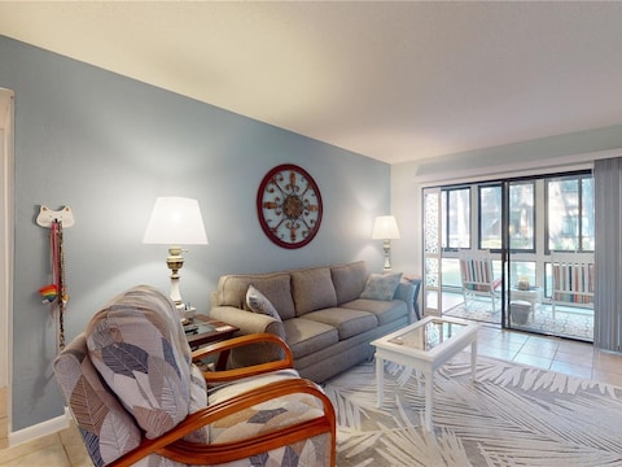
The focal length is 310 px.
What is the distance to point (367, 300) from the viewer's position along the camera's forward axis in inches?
141

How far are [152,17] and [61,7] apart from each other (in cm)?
43

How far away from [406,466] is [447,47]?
2411mm

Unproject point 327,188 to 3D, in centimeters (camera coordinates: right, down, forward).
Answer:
(23, -56, 391)

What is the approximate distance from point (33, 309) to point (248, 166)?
187 centimetres

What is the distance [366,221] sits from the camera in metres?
4.47

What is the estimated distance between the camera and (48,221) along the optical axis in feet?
6.97

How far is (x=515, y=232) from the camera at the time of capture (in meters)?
4.43

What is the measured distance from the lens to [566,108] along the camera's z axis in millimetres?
2597

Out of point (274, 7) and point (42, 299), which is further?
point (42, 299)

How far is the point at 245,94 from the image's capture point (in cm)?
262

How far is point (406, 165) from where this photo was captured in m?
4.71

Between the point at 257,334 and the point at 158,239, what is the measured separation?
90cm

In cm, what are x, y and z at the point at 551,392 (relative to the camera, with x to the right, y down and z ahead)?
(188, 124, 225)

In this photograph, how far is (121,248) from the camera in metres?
2.41

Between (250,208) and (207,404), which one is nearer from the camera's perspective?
(207,404)

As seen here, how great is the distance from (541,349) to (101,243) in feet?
13.6

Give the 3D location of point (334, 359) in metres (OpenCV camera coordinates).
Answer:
(0.22, 1.07, 2.62)

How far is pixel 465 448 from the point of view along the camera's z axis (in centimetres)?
172

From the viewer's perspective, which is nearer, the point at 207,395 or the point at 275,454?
the point at 275,454

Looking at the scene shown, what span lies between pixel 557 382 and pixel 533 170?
2322 mm

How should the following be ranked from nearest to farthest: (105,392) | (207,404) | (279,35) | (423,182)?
(105,392) < (207,404) < (279,35) < (423,182)

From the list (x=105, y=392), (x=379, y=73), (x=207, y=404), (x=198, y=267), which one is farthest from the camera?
(x=198, y=267)
